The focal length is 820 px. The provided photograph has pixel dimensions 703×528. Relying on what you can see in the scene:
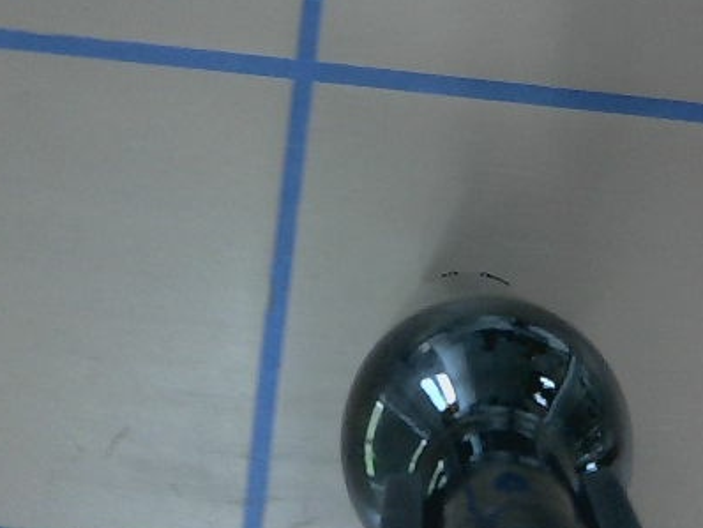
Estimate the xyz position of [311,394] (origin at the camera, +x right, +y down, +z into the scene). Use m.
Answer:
(-0.019, 0.064, 0.408)

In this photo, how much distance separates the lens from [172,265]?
40.9cm

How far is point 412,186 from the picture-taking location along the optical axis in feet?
1.314

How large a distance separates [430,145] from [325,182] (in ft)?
0.178

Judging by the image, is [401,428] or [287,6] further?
[287,6]

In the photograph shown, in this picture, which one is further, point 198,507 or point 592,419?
point 198,507

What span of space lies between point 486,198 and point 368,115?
0.071m

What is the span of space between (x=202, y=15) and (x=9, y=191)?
4.95 inches

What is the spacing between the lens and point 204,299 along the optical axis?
1.342 ft

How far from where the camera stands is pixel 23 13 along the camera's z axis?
408mm

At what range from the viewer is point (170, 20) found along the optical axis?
1.324ft

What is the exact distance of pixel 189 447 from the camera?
41.3 centimetres

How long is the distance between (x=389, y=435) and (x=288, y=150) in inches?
9.11

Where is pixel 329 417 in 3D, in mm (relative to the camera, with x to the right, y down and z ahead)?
(-10, 75, 408)

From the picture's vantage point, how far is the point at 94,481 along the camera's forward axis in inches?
16.40

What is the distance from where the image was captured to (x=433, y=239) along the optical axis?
0.401 metres

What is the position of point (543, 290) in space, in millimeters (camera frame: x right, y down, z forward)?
(95, 13, 399)

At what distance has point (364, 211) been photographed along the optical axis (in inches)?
15.85

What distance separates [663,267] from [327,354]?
0.172m

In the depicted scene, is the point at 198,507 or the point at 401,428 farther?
the point at 198,507

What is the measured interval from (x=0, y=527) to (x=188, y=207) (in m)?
0.179
